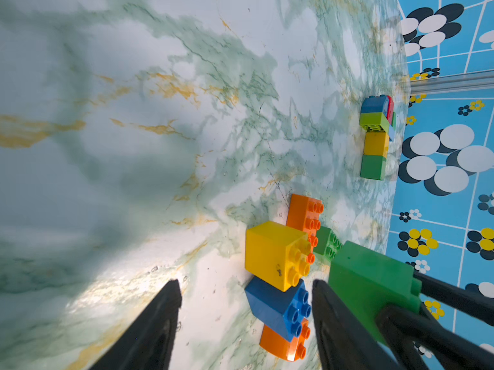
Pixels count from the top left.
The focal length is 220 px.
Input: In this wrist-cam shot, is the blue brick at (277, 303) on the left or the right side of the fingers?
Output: right
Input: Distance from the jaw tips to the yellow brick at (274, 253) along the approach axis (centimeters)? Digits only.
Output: 5.2
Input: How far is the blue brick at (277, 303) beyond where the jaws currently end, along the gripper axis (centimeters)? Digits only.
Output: 4.1
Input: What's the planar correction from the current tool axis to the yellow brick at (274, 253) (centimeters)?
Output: 2.4 to the right, 3.3 down
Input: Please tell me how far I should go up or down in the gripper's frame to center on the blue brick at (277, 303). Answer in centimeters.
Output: 7.1 down
